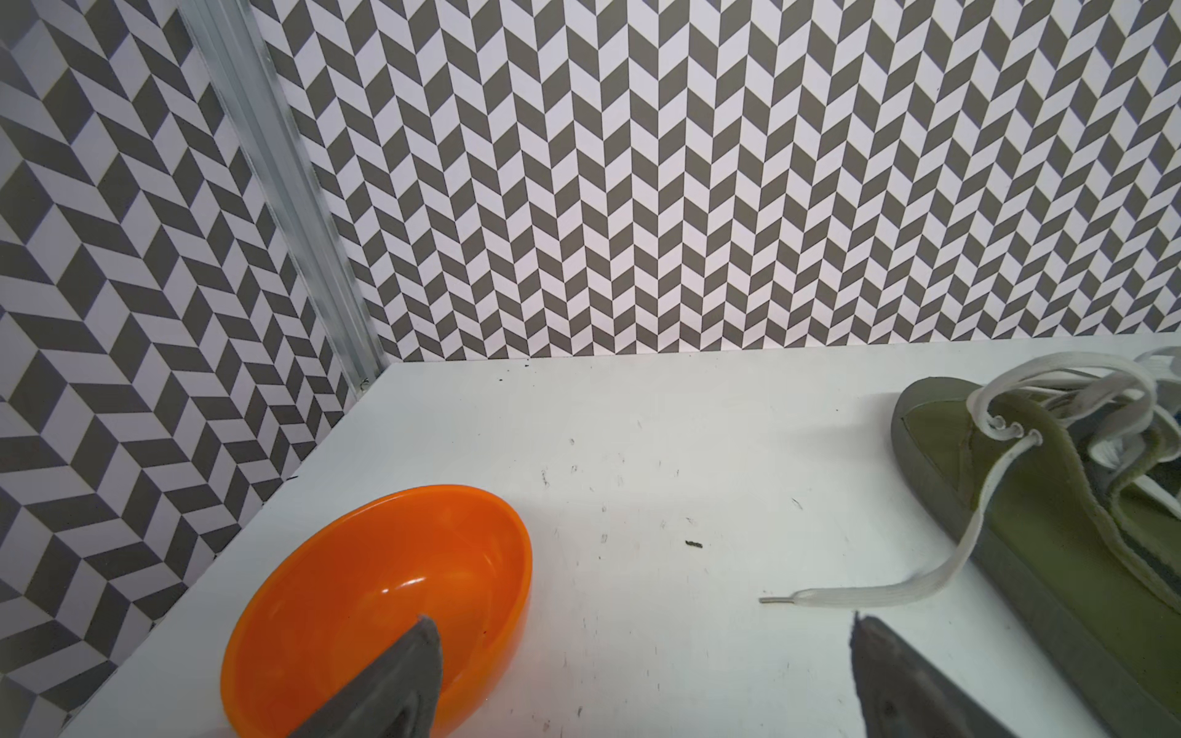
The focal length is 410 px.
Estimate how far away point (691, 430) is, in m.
0.340
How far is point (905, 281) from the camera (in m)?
0.445
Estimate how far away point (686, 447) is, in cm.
32.2
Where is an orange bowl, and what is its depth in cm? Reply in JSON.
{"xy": [383, 575], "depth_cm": 21.8}
